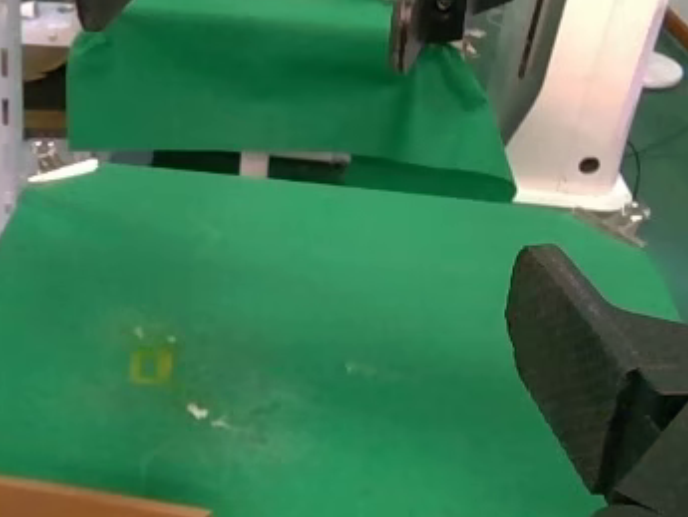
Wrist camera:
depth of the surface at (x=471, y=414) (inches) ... 28.2
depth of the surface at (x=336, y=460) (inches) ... 25.6
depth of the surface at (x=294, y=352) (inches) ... 29.1
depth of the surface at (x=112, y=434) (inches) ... 24.7
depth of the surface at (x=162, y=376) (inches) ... 27.0
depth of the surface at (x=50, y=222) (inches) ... 32.7
